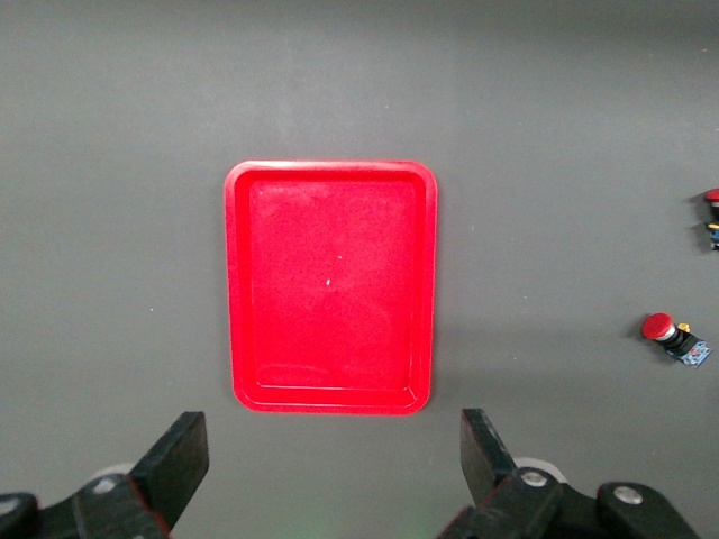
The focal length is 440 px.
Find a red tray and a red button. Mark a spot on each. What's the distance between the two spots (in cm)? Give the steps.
Red tray: at (330, 238), depth: about 57.1 cm
Red button: at (660, 322), depth: about 55.8 cm
Gap in the image plane: about 44.0 cm
Depth gap = 57.1 - 55.8 = 1.3 cm
Total distance = sqrt(gap in the image plane^2 + depth gap^2) = sqrt(44.0^2 + 1.3^2) = 44.0 cm
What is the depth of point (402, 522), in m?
0.641
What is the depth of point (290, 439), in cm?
62.4
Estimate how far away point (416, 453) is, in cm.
62.1
